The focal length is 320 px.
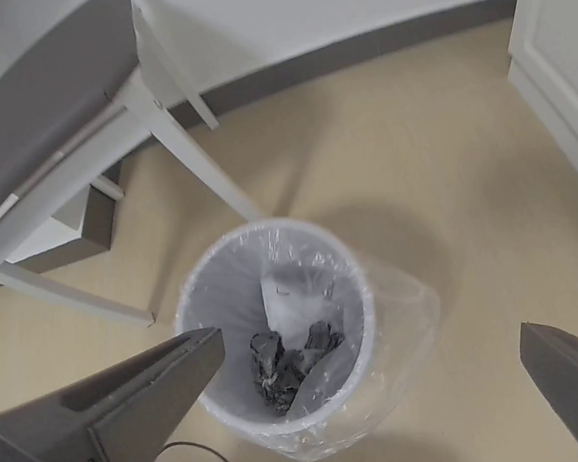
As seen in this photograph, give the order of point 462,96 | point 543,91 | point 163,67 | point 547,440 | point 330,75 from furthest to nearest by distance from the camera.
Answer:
1. point 330,75
2. point 163,67
3. point 462,96
4. point 543,91
5. point 547,440

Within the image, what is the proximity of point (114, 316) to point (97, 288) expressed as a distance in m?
0.236

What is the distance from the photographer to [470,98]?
1.984 feet

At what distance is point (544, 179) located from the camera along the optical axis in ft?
1.594

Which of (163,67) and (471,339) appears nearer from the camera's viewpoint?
(471,339)

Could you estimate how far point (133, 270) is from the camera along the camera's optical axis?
2.498 feet

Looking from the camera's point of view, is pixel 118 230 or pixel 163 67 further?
pixel 118 230

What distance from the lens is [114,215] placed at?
85.7cm

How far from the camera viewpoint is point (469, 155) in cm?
56.3

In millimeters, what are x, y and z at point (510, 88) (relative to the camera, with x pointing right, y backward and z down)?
(500, -574, -319)

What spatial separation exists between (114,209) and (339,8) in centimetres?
77.3

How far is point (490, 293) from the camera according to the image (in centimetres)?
47.0

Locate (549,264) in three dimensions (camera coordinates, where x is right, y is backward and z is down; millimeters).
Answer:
(437, -442, 75)

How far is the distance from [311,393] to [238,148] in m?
0.607

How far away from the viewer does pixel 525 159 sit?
0.513 metres

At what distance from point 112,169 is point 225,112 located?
0.367 meters

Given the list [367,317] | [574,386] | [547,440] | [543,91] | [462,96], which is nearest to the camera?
[574,386]

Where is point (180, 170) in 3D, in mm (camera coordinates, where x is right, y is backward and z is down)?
(-283, -829, -148)

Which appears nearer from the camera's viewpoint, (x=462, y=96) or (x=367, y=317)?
(x=367, y=317)

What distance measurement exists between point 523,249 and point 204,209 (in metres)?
0.662

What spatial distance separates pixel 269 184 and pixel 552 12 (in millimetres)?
647

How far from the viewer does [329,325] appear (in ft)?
1.309

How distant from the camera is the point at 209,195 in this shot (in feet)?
2.483
